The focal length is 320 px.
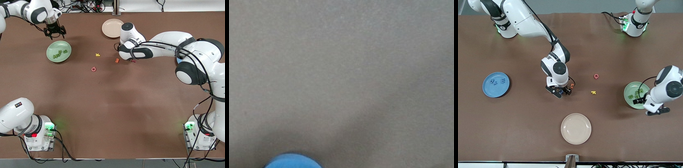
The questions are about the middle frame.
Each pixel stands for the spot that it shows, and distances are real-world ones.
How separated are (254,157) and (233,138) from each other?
1.3 centimetres

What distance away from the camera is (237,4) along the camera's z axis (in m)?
0.138

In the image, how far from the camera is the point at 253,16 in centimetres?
13.9

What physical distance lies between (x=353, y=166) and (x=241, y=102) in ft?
0.196

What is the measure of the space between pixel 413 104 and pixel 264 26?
7.6 cm

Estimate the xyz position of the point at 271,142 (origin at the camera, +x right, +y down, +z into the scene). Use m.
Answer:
(-0.032, 0.027, 0.143)

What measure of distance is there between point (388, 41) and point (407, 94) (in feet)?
0.084

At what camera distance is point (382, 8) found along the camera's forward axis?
14.6 centimetres

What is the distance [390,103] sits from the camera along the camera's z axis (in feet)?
0.490

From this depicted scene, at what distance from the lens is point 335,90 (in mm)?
146

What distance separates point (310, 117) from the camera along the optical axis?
5.70 inches

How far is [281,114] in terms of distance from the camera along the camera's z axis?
143 mm

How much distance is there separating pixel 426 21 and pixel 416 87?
0.098 feet

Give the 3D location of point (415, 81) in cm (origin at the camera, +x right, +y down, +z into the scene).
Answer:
(3.3, -0.1, 15.0)

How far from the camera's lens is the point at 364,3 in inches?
5.72

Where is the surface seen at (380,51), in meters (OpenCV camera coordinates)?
(0.017, -0.015, 0.147)

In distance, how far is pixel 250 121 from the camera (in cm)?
14.1

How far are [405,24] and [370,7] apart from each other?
0.017 meters
